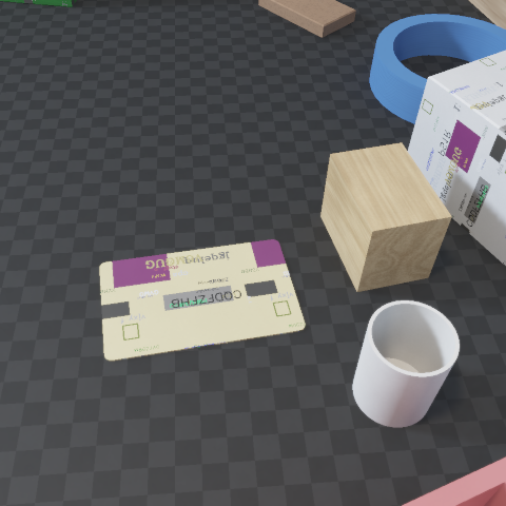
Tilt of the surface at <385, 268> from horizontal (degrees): 90°
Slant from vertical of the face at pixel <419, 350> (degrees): 1°
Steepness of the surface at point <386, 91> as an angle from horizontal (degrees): 90°
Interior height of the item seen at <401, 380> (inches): 1.4 in
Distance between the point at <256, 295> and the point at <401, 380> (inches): 3.3 in
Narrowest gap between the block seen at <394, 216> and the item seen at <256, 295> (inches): 1.0 in
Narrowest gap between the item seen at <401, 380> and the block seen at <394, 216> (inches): 1.4 in
